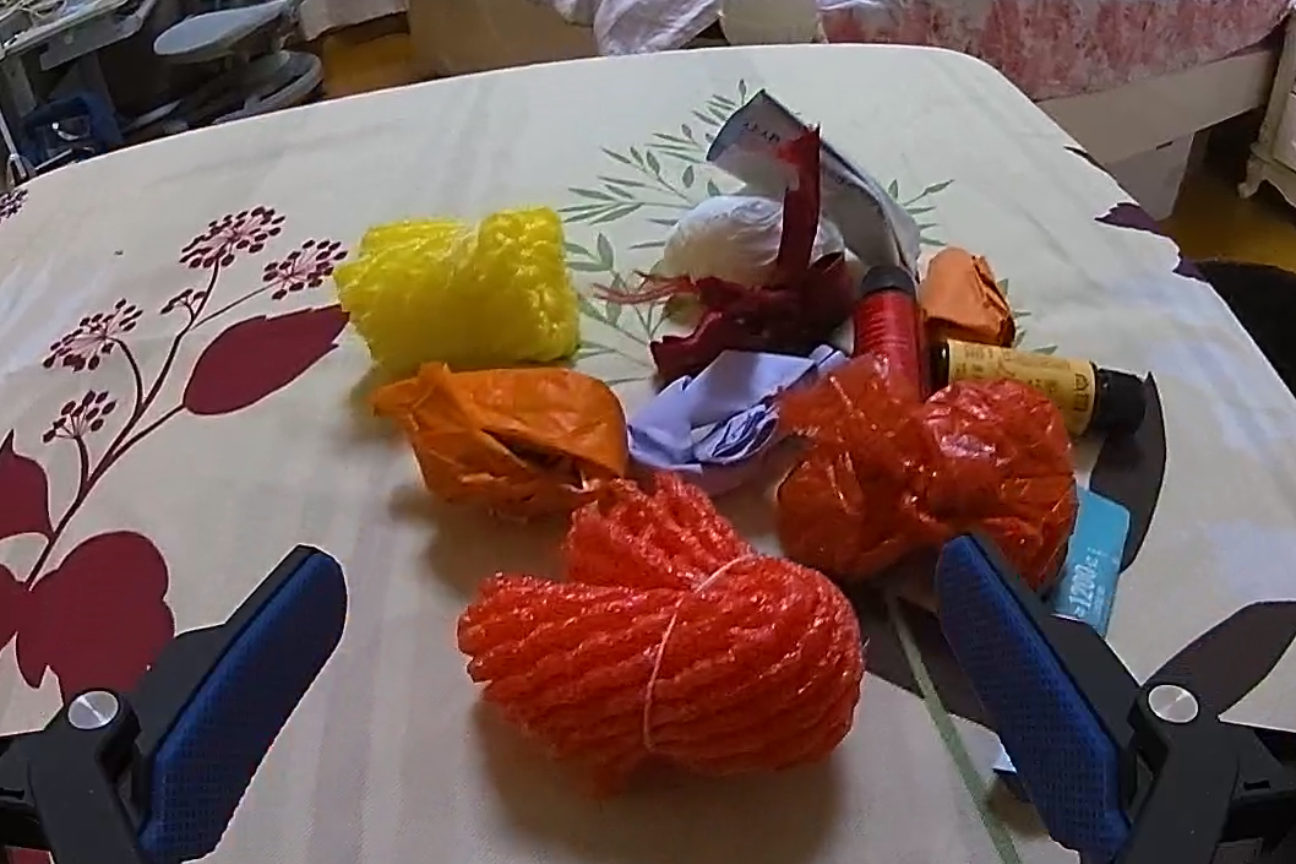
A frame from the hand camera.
In order to be centred horizontally, the black cap at pixel [1120, 392] would have to be shifted to the left.
To reach the black cap at pixel [1120, 392], the orange plastic bag at pixel [521, 443] would have to move horizontally in the image, toward the right.
